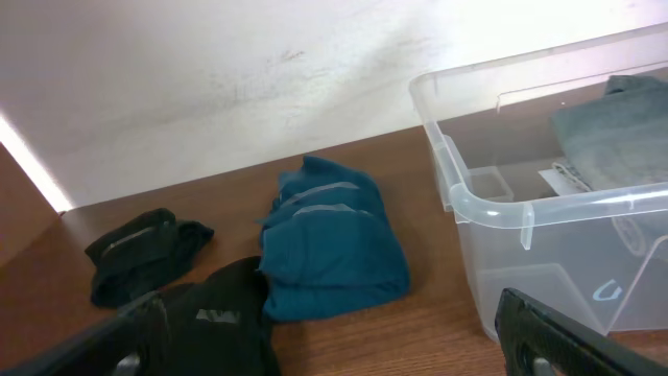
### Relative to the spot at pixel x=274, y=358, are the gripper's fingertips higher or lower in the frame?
higher

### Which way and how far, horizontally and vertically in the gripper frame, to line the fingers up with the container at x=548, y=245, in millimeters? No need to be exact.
right by 110 millimetres and down by 30 millimetres

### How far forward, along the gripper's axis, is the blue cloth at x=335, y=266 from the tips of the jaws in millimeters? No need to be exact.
150 millimetres

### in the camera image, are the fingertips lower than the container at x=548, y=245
yes

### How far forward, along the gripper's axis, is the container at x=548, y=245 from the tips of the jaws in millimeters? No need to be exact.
72 millimetres

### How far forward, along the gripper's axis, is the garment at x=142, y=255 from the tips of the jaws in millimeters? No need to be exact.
245 millimetres

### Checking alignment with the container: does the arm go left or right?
right

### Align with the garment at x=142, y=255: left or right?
left

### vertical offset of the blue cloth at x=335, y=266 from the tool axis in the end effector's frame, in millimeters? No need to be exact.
down by 107 millimetres

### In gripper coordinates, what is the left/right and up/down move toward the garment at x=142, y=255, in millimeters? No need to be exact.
left by 224 millimetres and down by 169 millimetres

